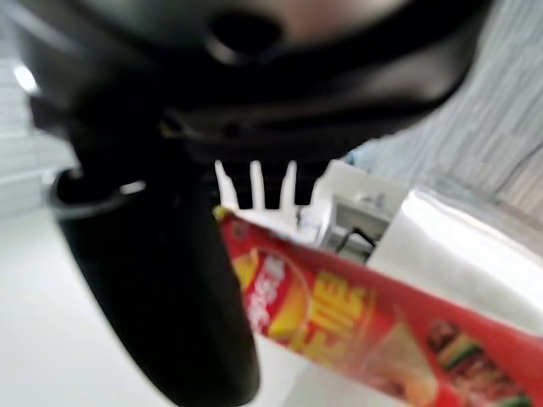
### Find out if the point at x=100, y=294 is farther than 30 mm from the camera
yes

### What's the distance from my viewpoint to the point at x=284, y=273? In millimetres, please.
142 mm

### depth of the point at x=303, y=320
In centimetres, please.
13.6 cm

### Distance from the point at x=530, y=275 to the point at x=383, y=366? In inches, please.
8.3 in

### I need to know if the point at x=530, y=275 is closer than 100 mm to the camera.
no

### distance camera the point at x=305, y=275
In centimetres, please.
14.1 cm

